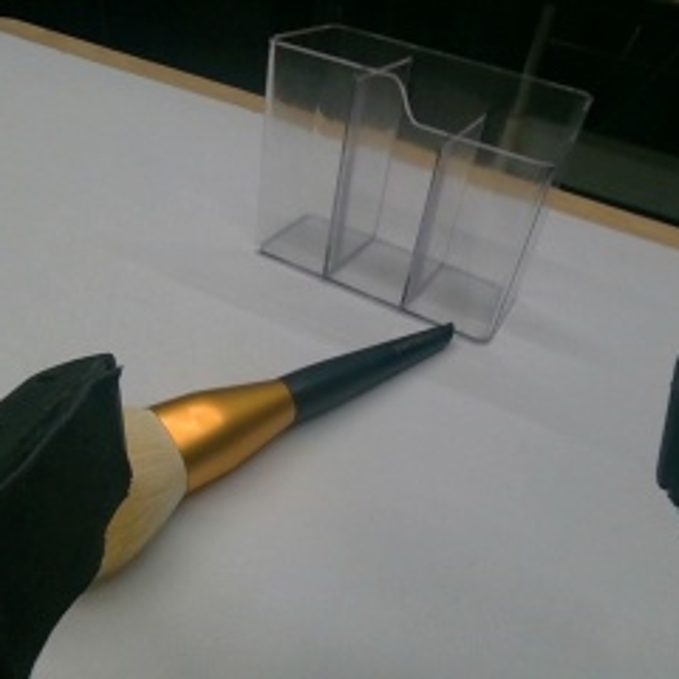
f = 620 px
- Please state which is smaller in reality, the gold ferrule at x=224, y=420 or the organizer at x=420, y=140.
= gold ferrule
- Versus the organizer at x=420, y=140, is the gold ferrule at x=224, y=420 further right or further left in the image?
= left
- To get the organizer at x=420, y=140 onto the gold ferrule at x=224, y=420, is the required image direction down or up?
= down
